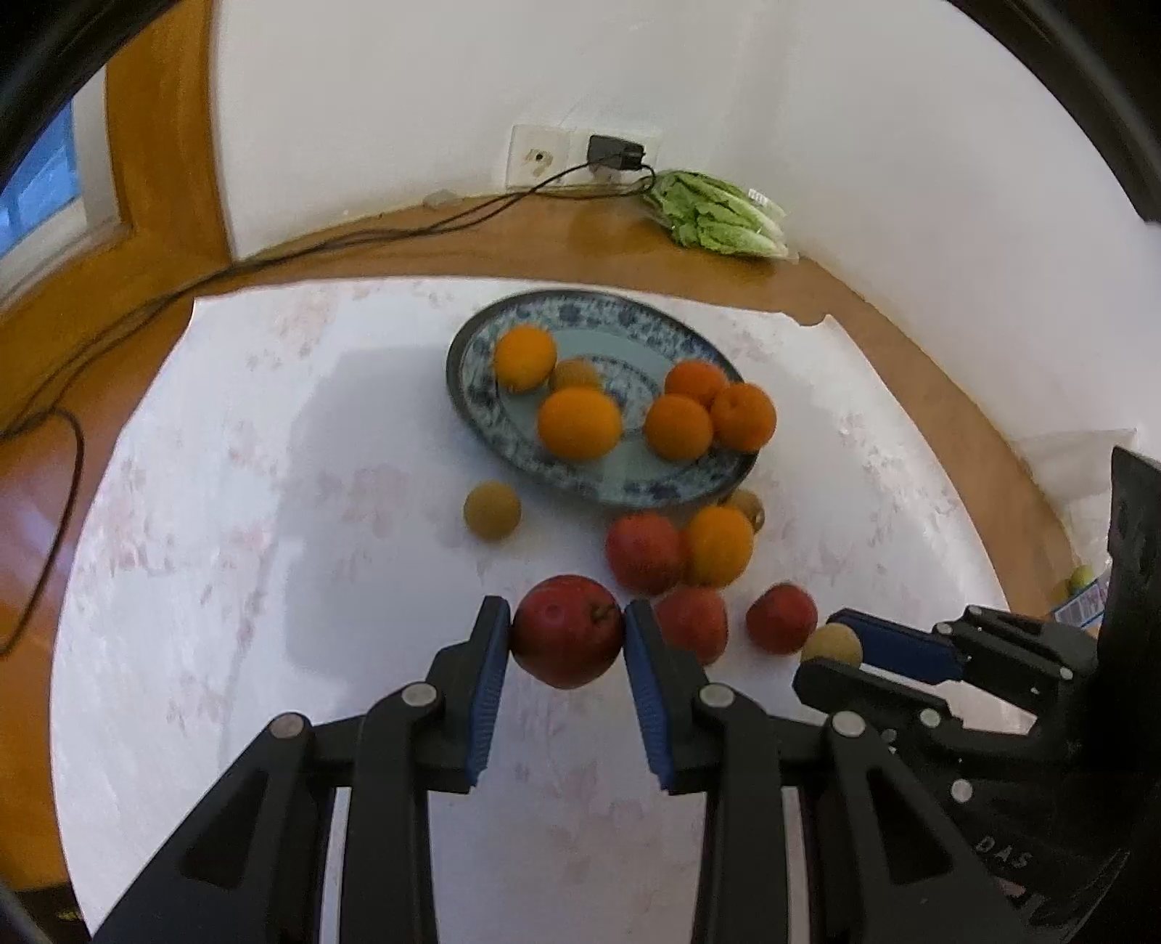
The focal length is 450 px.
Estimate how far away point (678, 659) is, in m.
0.09
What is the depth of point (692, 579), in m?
0.18
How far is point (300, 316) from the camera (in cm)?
24.8
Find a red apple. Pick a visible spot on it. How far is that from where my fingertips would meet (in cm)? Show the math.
Where the fingertips would meet: at (561, 612), depth ≈ 13.1 cm
Red apple: at (568, 630), depth ≈ 10.8 cm
Ahead = object depth - fingertip depth = 10.8 - 13.1 = -2.3 cm
Right of the fingertips ≈ 0.2 cm
Down from the fingertips ≈ -0.1 cm
Distance = √(ahead² + right² + down²) = √((-2.3)² + 0.2² + (-0.1)²) = 2.3 cm
